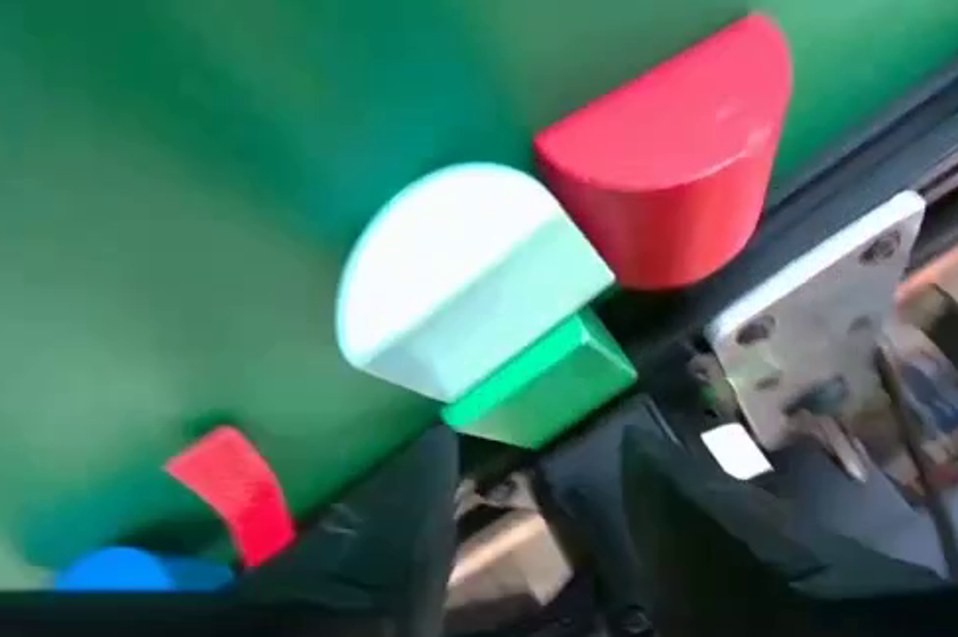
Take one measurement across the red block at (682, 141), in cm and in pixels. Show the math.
True size ≈ 3.5 cm
Edge pixels: (645, 74), (742, 249)
Size in pixels = √((742 − 645)² + (249 − 74)²) = 200 px
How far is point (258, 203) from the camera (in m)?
0.092
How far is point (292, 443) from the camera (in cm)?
14.5
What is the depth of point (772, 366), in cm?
16.9
